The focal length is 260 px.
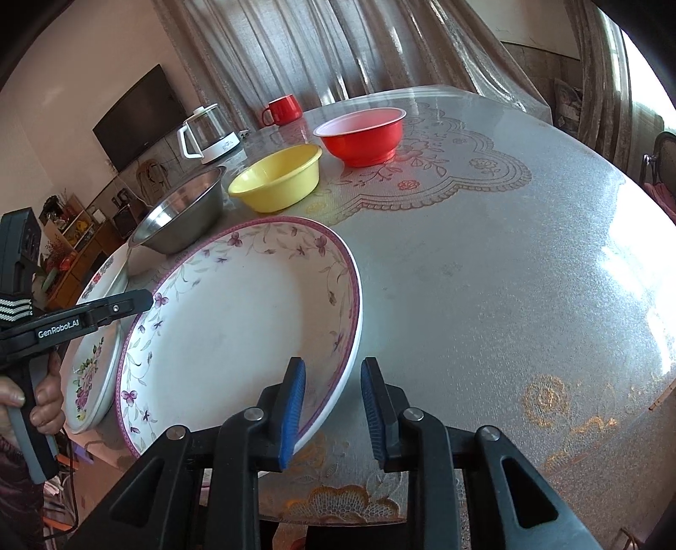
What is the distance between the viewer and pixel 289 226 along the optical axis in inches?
7.61

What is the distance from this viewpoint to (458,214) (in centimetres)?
18.2

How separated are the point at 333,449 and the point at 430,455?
68 mm

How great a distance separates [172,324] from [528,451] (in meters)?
0.26

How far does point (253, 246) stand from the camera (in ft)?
0.70

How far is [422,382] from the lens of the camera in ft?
0.38

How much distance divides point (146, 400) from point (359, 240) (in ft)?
0.68

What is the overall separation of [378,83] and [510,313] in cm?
190.8

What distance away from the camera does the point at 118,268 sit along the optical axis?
1.124 feet

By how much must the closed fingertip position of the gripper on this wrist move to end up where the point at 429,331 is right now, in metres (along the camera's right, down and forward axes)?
(0.052, -0.017, 0.003)

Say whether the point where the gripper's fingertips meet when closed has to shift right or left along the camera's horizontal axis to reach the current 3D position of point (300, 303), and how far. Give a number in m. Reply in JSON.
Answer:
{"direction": "left", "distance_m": 0.022}

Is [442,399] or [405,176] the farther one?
[405,176]

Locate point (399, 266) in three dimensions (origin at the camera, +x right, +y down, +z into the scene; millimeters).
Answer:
(45, -20, 168)

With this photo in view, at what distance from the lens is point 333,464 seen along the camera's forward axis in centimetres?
10.4

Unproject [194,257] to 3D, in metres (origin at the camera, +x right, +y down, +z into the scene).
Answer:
(-0.130, -0.036, 0.217)

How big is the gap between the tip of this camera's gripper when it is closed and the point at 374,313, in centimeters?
4.1

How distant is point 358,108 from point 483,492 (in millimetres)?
710

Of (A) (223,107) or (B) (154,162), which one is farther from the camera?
(B) (154,162)

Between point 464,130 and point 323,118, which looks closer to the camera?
point 464,130

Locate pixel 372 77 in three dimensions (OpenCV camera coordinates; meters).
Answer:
(0.270, -1.489, 1.287)

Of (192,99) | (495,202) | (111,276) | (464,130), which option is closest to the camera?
(495,202)

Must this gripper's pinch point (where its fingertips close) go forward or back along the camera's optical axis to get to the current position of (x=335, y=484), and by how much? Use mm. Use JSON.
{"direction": "back", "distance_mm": 32}

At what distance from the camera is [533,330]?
0.11 metres

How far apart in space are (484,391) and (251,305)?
15.7 centimetres

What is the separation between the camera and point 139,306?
172mm

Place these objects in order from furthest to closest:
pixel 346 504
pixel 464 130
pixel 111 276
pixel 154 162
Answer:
pixel 154 162 → pixel 111 276 → pixel 464 130 → pixel 346 504

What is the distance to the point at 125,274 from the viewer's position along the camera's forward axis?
29.5cm
